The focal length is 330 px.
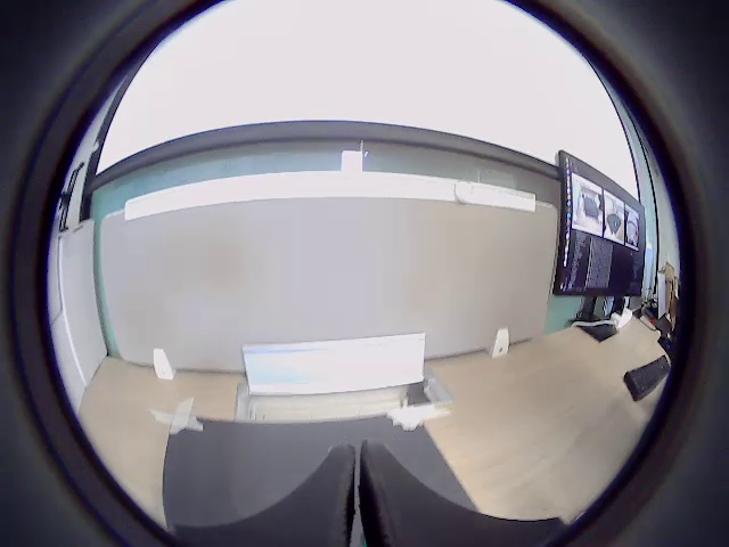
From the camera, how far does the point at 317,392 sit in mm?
519

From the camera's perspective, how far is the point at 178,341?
1.512 feet

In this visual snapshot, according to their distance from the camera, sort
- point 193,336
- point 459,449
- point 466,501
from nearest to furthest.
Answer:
point 466,501
point 459,449
point 193,336

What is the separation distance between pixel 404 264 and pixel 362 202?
12.2 cm

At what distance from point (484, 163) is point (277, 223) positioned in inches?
15.22

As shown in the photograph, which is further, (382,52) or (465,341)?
(465,341)

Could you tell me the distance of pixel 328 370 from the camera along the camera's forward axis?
0.524 metres

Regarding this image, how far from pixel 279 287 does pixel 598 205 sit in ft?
2.467

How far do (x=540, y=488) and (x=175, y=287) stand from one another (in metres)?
0.632

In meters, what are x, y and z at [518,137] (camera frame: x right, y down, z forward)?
(0.295, -0.285, 0.488)

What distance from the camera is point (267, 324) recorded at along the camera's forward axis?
0.491m

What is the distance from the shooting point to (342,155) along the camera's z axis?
491 millimetres

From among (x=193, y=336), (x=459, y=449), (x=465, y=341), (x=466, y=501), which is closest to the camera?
(x=466, y=501)

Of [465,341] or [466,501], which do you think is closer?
[466,501]

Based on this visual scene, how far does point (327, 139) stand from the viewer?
424 millimetres

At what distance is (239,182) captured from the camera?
410 millimetres

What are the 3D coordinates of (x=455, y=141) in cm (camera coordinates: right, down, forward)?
(14.0, -22.5, 45.2)

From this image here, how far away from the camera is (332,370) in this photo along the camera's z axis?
0.526 m

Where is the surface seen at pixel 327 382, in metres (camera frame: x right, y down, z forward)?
(-0.068, 0.170, 0.527)

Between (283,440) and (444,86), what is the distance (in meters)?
0.614

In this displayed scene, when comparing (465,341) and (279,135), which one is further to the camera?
(465,341)

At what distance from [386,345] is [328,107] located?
40.0 centimetres

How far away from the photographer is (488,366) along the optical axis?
57.9cm
